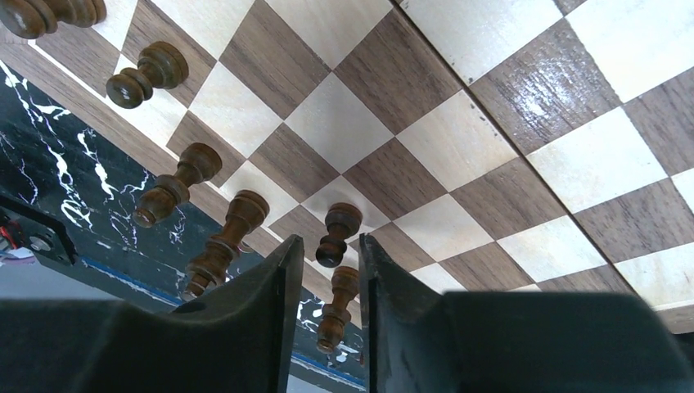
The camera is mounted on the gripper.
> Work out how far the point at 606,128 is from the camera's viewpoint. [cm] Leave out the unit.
10.2
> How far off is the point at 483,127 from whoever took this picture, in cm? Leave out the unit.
11.2
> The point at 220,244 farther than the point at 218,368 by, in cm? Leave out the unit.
8.5
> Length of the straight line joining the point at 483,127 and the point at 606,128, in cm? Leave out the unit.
3.4
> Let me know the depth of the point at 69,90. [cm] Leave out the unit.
15.6
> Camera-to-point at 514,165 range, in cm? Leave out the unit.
11.8
